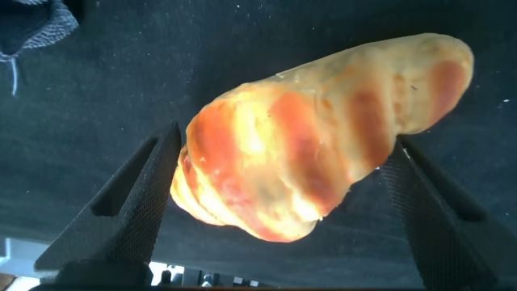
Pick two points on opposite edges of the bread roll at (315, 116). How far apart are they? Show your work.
Physical size ≈ 4.8 cm
Endpoints: (278, 74), (366, 175)
Size in the image = √((366 − 278)² + (175 − 74)²) = 134 px
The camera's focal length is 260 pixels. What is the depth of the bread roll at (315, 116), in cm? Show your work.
Depth = focal length × physical size ÷ size in the image = 260 × 4.8 ÷ 134 = 9.3 cm
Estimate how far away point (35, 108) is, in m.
0.142
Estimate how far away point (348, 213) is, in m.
0.175
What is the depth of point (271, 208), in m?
0.099
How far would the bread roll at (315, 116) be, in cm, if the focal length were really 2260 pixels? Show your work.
Depth = focal length × physical size ÷ size in the image = 2260 × 4.8 ÷ 134 = 81.0 cm
